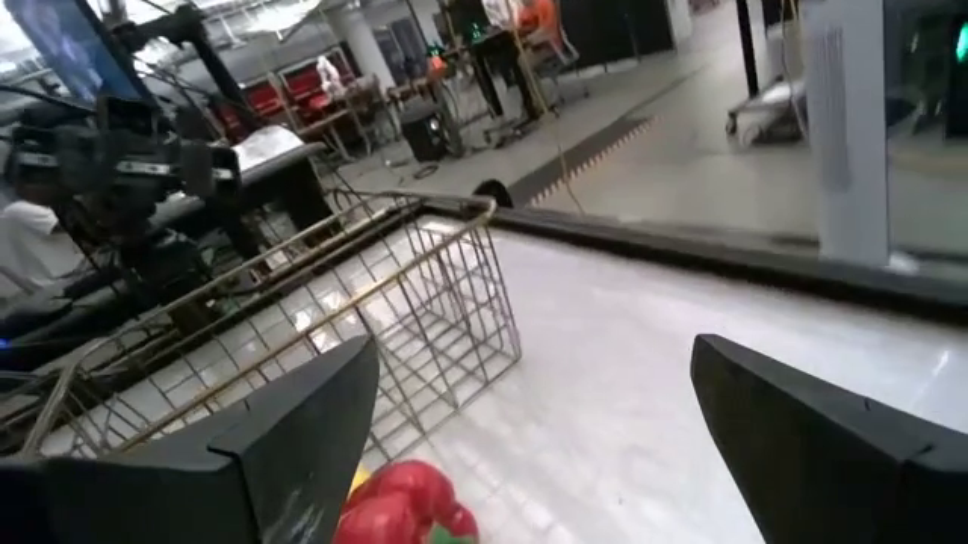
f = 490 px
the red pepper at (x=406, y=505) side-to-side offset from the jaws (centimetres; use signs: + is right): -4.6
vertical error from the gripper's centerline to the red pepper at (x=406, y=505), wrist view (centimetres; positive means down): 10.3
the red pepper at (x=406, y=505) ahead of fingertips along the approach axis (centimetres): 5.7
